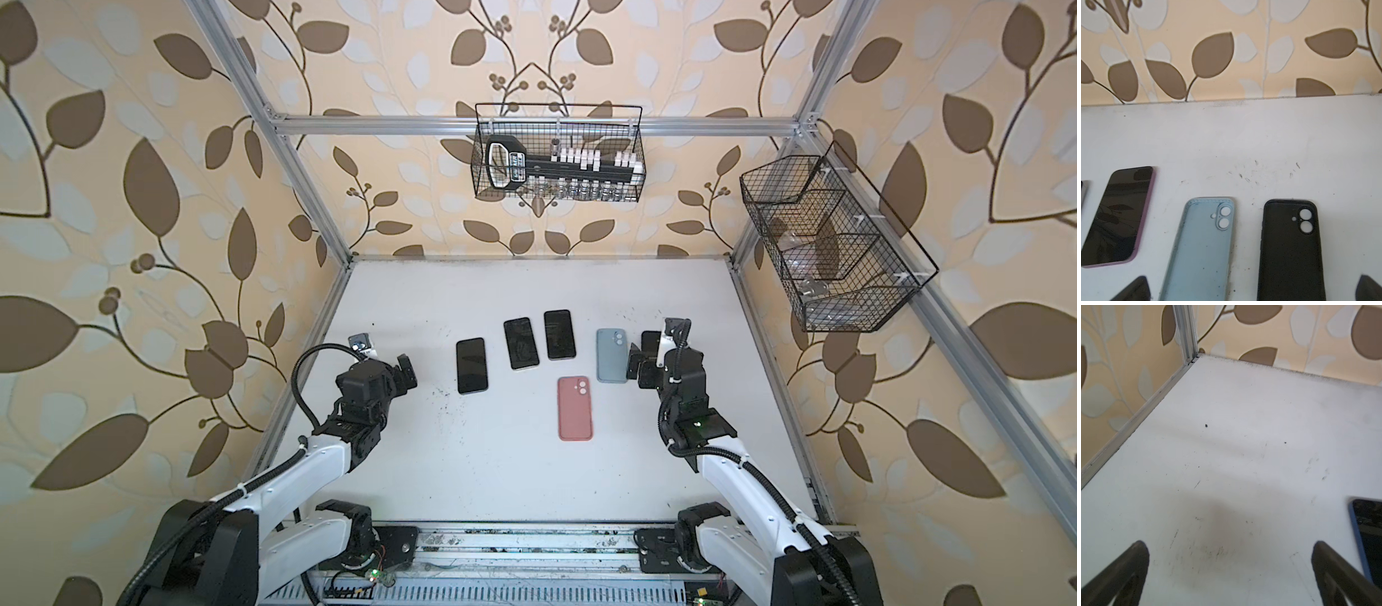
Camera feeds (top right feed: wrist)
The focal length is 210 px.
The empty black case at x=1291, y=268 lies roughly 7 inches from the fingertips.
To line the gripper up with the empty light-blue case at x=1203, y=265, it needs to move 2 inches left.
